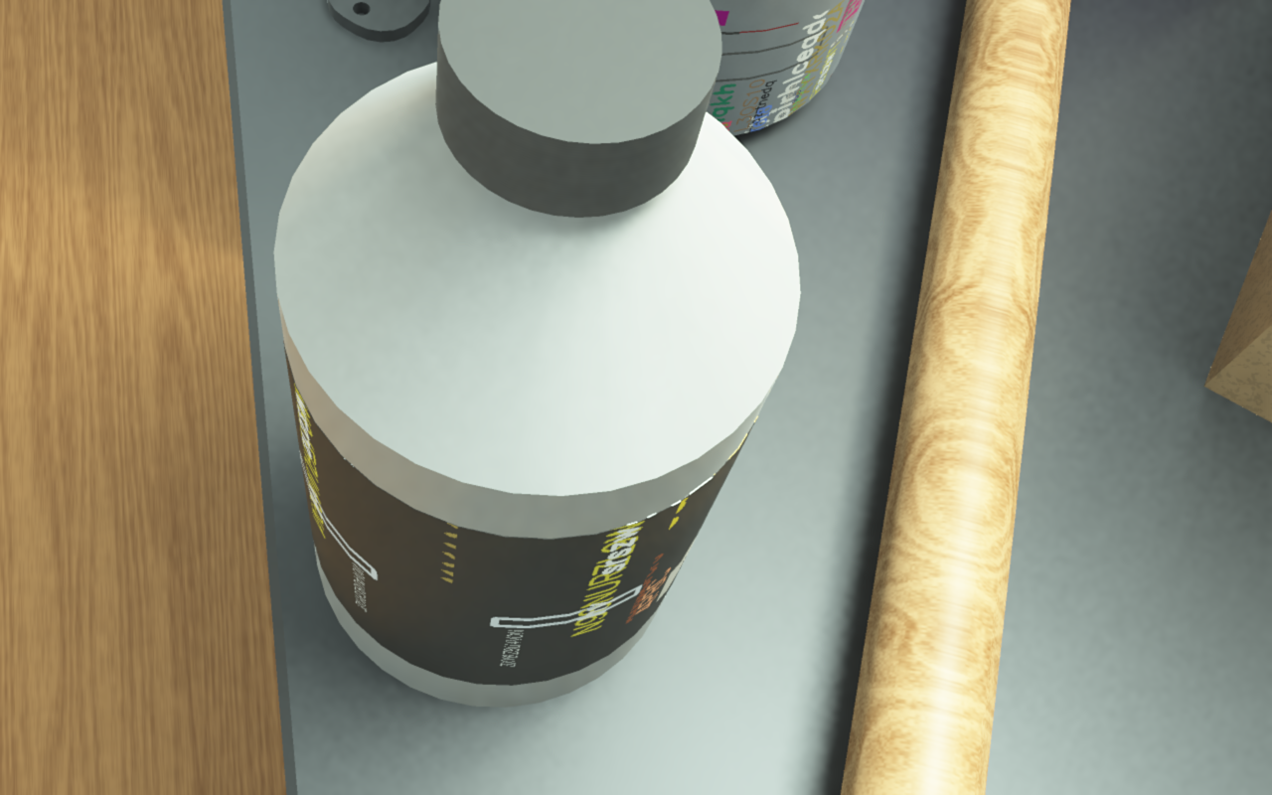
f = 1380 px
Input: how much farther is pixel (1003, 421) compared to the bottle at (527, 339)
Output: The range offset of pixel (1003, 421) beyond the bottle at (527, 339) is 11.1 centimetres.
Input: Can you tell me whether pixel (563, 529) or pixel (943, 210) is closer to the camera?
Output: Between pixel (943, 210) and pixel (563, 529), the nearer to the camera turns out to be pixel (563, 529).
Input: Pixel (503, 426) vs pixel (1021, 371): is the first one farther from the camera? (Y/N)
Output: N.
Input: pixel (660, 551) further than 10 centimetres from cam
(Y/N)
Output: Y.
